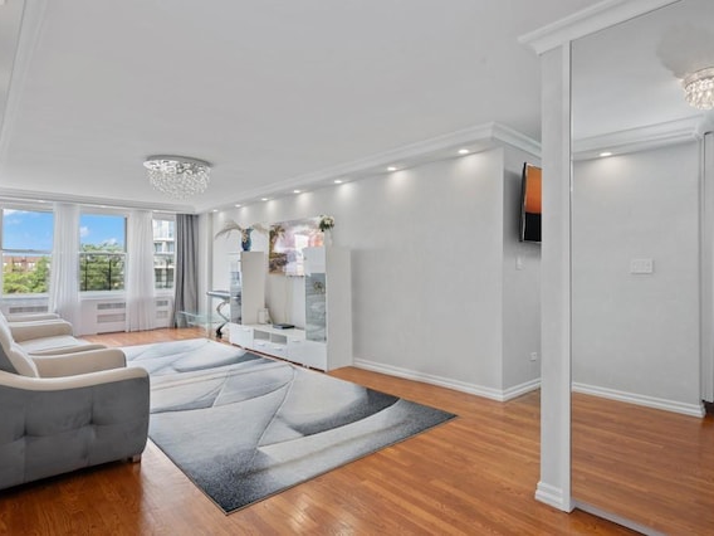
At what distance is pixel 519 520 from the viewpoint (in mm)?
2112

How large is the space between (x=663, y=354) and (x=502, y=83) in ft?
6.50

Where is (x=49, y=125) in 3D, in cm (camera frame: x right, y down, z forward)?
(-267, -124, 384)

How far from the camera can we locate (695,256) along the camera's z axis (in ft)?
6.20

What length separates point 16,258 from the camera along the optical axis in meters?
7.57

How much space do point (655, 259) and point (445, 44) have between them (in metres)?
1.61

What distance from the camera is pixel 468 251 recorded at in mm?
4277

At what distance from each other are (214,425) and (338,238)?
9.79ft

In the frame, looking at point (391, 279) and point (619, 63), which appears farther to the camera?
point (391, 279)

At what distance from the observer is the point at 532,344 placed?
14.1 ft

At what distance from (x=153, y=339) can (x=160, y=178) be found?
132 inches

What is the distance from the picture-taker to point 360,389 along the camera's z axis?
14.3 feet

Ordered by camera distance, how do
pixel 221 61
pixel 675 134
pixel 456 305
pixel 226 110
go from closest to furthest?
pixel 675 134
pixel 221 61
pixel 226 110
pixel 456 305

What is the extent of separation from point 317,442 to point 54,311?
6814 millimetres

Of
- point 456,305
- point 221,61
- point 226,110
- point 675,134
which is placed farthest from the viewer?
point 456,305

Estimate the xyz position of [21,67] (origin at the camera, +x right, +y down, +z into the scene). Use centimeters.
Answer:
(-204, -122, 270)

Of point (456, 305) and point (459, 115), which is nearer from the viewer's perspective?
point (459, 115)

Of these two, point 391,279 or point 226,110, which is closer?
point 226,110

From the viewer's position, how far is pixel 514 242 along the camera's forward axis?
413 centimetres

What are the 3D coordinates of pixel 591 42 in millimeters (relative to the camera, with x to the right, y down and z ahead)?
(1198, -1152, 2135)

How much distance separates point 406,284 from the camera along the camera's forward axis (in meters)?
4.88

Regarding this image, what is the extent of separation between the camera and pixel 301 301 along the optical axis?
646 cm

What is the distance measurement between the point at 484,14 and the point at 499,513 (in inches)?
100
